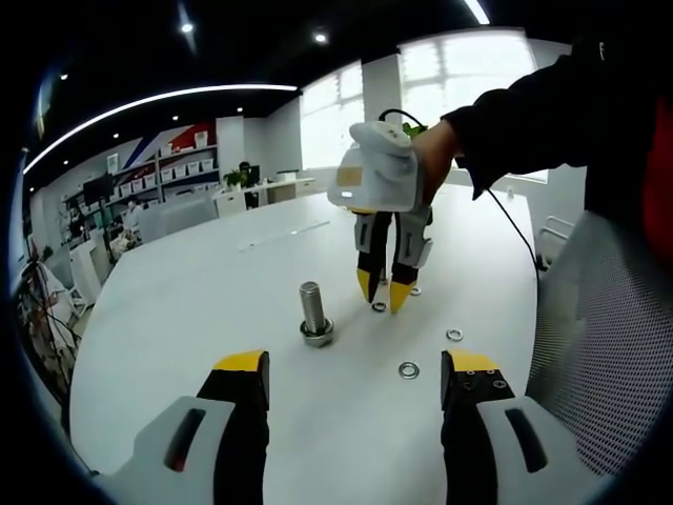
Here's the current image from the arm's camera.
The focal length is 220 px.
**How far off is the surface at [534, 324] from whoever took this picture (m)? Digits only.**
0.204

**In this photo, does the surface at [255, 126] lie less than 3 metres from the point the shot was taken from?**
No

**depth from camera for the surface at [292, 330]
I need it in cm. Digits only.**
24.5

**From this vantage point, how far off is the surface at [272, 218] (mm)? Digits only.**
827

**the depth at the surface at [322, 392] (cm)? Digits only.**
16.7

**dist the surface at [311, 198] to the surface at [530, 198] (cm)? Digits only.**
221.3

